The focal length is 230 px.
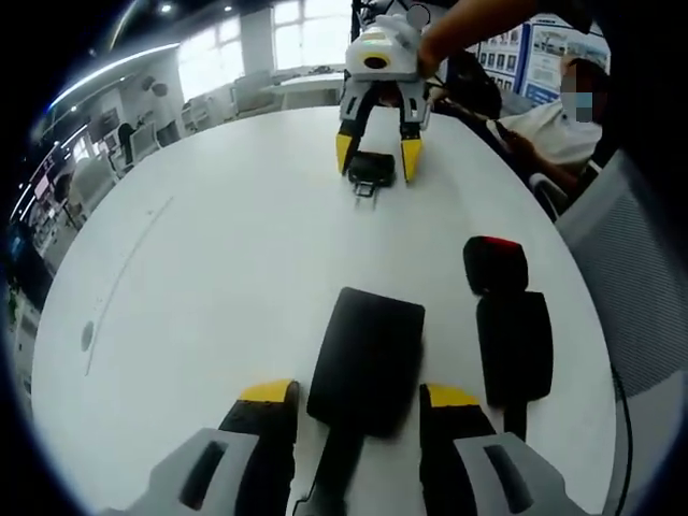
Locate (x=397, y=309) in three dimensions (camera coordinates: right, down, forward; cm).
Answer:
(2.4, 1.8, 12.4)

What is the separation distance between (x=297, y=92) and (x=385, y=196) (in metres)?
2.517

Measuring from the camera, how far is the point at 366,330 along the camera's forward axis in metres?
0.118

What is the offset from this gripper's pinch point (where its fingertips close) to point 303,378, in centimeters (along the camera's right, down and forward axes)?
(-3.4, 0.3, 1.2)

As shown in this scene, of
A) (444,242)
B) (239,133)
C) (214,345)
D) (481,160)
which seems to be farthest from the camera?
(239,133)

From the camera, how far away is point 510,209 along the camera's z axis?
9.31 inches

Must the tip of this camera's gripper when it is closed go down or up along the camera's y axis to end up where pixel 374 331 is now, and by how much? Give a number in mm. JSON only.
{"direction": "up", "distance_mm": 30}

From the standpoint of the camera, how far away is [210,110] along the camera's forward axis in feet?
8.458

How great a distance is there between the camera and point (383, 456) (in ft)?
0.326

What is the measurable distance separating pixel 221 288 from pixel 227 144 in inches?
16.07

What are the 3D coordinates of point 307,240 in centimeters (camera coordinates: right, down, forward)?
(-4.0, -3.3, 19.6)

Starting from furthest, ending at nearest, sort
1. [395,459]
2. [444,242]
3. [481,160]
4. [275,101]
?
[275,101], [481,160], [444,242], [395,459]

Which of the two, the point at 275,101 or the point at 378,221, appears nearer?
the point at 378,221

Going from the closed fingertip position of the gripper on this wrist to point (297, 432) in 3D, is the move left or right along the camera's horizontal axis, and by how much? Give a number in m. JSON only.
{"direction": "left", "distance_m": 0.036}

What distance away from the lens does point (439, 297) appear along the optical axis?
16.2 centimetres

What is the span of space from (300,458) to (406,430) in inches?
2.51

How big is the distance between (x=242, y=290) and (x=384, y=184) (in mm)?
193

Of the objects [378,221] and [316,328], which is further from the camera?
[378,221]

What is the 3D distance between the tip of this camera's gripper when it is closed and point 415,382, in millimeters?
37

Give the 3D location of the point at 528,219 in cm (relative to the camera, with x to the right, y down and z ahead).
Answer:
(22.8, -7.5, 22.7)

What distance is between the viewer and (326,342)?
11.5 centimetres

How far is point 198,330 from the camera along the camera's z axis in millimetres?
142

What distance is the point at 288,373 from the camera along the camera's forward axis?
12.9 centimetres

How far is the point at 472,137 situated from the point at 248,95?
128.86 inches

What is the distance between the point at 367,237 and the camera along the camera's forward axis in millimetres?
198

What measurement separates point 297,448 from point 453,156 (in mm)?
423
